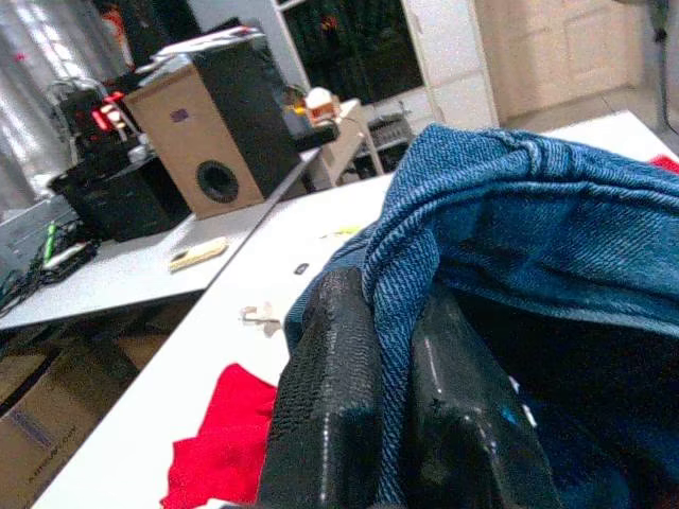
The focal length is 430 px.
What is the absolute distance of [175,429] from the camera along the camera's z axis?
0.462 metres

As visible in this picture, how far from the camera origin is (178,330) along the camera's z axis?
64.7 cm

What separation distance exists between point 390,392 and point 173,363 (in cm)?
57.4

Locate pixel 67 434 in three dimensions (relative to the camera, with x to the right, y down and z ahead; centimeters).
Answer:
(-69.5, 44.5, 106.7)

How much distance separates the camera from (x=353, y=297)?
0.071m

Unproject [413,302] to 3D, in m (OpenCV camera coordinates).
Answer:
(0.011, 0.007, 0.067)

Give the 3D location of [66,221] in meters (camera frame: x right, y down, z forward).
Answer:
(-0.788, -0.103, 1.203)

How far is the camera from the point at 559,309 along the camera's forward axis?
79 millimetres

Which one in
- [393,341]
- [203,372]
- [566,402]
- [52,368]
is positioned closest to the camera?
[393,341]

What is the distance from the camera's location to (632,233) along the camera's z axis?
7.3 cm

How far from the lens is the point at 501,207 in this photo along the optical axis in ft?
0.233

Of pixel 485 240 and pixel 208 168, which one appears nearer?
pixel 485 240

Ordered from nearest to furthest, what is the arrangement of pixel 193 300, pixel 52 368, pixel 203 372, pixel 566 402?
pixel 566 402
pixel 203 372
pixel 193 300
pixel 52 368

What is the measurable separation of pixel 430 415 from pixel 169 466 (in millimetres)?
451

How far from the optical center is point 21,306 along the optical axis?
39.43 inches

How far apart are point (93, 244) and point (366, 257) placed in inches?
50.76

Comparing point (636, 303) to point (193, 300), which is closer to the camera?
point (636, 303)

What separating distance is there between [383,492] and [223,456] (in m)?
0.342

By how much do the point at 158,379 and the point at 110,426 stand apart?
0.075 m

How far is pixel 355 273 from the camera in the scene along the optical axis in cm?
7.7

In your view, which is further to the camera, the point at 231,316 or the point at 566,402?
the point at 231,316

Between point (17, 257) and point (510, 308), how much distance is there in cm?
137.8

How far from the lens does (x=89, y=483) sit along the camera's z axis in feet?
1.448
